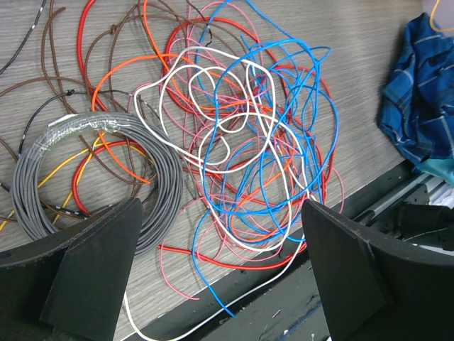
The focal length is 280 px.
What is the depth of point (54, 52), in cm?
20.7
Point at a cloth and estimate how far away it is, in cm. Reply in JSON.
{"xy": [416, 117], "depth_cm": 45.7}
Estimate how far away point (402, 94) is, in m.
0.428
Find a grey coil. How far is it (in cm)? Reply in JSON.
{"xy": [33, 222], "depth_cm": 18.4}
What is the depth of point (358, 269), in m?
0.087
